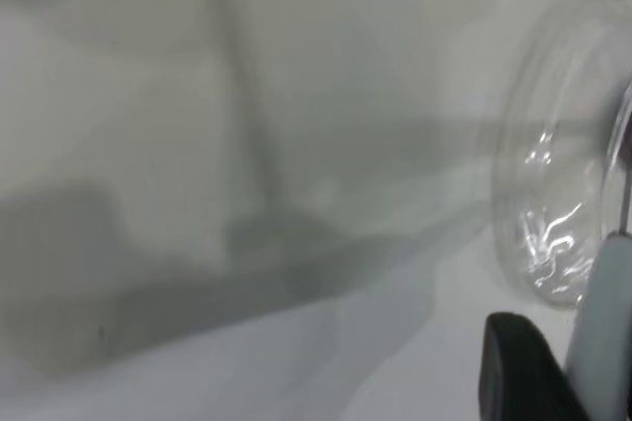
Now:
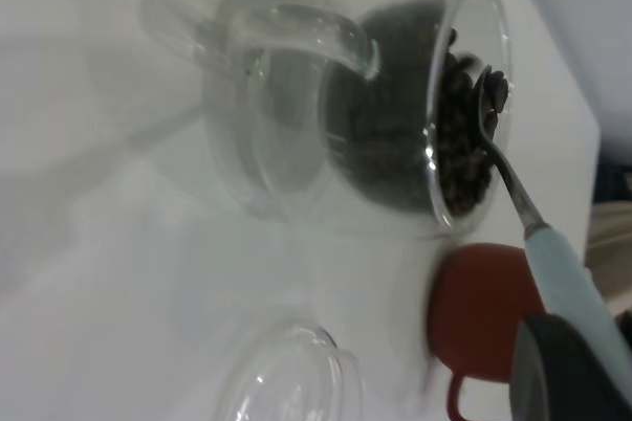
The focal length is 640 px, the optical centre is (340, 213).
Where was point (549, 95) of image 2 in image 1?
out of view
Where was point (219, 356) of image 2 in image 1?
[516, 38]
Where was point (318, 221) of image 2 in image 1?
out of view
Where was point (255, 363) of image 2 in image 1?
[561, 60]
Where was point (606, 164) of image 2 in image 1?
out of view
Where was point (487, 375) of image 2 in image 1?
out of view
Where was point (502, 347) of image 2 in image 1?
out of view
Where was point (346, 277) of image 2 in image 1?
out of view
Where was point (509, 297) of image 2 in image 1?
out of view
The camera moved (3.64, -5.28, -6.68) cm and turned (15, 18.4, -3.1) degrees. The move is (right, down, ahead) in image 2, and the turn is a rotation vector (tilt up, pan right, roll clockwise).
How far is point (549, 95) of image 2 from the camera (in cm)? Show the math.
Same point in image 1: out of view, so can't triangulate
Estimated depth ≈ 66.8 cm
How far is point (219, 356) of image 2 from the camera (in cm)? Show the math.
Same point in image 1: (516, 38)
Lens distortion: small
With the camera's turn undone = (516, 38) rotated by (-15, -18.4, 3.1) degrees = (307, 218)
Parallax in y = 218 − 356 = -138 px
Pixels from centre = 218 − 213 = 5 px
Depth = (focal length × move down − pixels from centre × move ahead) ÷ parallax = (640 × (-5.28) − 5 × (-6.68)) ÷ (-138) = (-3379.2 − (-33.4)) ÷ (-138) = -3345.8 ÷ (-138) = 24.2 cm
